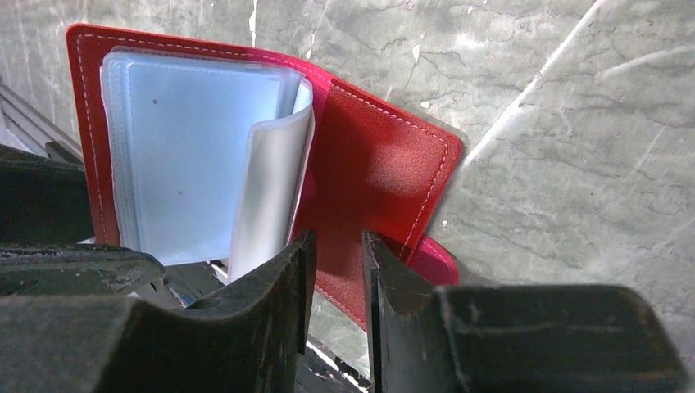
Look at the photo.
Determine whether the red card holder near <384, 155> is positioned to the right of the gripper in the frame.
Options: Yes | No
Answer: Yes
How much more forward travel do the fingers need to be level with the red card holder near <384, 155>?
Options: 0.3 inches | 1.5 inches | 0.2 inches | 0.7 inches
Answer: 0.7 inches
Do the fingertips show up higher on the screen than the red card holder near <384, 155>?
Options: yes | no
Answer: no
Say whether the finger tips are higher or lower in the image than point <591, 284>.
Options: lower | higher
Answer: higher
